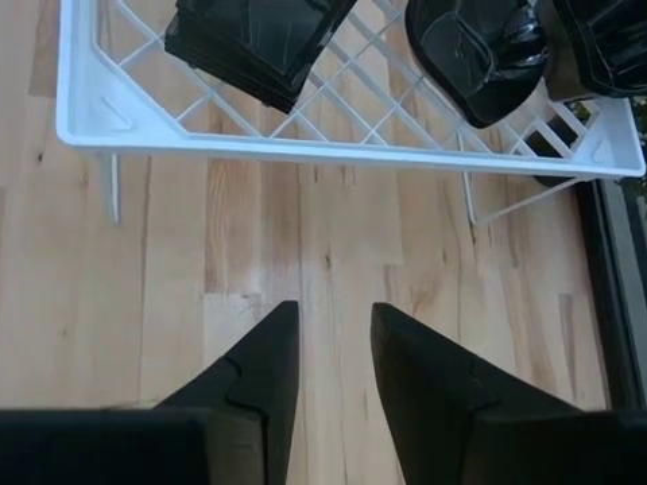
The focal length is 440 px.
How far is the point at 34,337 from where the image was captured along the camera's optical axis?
285mm

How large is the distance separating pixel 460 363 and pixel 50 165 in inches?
13.25

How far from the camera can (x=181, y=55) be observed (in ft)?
0.617

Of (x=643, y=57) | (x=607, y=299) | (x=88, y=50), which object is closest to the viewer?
(x=88, y=50)

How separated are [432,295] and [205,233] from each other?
209mm

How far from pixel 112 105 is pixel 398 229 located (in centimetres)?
27.5

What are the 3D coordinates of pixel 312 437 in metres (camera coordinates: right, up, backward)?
(-0.009, -0.152, -0.338)

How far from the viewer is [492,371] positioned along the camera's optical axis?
0.072 m

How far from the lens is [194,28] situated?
0.189 metres

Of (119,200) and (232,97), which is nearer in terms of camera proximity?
(119,200)

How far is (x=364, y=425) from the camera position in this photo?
0.355 metres

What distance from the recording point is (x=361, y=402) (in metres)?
0.358

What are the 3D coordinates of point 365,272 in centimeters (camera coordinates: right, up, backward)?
(3.6, -2.6, -38.4)

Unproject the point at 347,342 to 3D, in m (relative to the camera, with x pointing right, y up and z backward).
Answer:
(0.019, -0.083, -0.364)

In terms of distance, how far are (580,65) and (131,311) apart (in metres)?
0.328

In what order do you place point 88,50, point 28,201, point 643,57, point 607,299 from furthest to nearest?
point 607,299, point 28,201, point 643,57, point 88,50

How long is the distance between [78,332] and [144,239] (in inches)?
3.16

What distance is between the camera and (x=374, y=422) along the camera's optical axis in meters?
0.358

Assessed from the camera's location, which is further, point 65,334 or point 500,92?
point 65,334

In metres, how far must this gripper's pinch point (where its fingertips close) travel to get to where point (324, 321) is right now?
0.256

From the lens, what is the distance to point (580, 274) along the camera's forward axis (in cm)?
47.1

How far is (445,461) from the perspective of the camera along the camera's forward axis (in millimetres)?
67

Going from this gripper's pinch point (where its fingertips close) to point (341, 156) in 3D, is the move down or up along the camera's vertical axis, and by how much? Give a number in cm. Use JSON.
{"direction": "up", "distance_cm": 6.0}

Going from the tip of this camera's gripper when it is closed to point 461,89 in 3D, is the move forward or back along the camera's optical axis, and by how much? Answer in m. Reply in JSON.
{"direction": "forward", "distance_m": 0.114}

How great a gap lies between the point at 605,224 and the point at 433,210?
0.205 m

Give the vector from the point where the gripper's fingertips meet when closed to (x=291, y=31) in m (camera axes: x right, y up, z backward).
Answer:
(-0.019, 0.118, -0.095)

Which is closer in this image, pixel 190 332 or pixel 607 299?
pixel 190 332
